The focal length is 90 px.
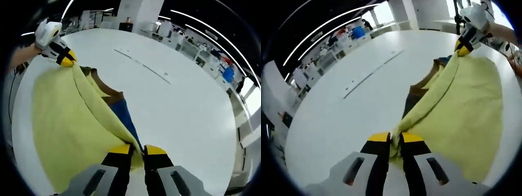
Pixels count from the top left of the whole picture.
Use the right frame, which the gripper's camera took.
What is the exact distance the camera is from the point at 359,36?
180.9cm

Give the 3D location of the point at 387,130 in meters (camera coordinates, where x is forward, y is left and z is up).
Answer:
(0.134, 0.012, -0.057)

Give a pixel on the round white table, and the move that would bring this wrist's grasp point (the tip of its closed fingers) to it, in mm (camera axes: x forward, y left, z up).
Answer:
(342,110), offset (72, 135, 12)

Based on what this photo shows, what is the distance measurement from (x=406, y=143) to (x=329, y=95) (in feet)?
1.130

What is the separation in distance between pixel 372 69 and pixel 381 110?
0.559 ft

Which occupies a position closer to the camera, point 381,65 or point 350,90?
point 350,90

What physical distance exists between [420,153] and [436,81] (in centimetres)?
12.9

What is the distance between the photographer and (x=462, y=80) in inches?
5.67

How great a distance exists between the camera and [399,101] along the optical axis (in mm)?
165

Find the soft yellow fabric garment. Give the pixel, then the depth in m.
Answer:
(465, 110), 0.107 m

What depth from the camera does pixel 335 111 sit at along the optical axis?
20.3cm

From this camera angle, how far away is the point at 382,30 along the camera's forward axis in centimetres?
224.7

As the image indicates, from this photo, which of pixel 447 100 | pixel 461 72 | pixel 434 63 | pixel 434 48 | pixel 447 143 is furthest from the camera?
pixel 434 48

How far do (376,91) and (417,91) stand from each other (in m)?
0.095

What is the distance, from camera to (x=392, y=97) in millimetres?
175

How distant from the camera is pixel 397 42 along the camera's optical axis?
0.412m

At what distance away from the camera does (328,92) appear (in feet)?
0.967

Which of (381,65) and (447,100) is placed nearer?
(447,100)

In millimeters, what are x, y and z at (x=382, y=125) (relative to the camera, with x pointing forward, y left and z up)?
(142, 22, -52)
